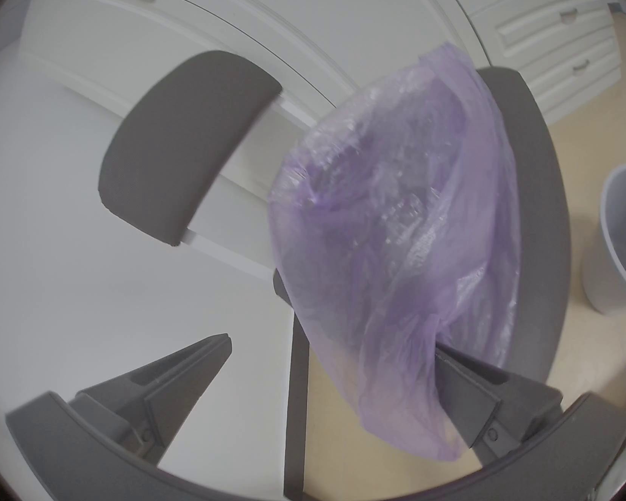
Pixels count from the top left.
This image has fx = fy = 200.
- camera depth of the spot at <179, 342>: 49.8cm
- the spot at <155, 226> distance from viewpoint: 25.4cm
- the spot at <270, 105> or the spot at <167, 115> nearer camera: The spot at <167, 115>
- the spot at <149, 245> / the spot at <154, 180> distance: 41.8cm
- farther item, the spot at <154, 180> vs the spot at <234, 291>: The spot at <234, 291>
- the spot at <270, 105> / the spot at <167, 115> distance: 21.7cm
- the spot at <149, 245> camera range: 53.0cm
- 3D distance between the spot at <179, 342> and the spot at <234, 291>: 26.3cm
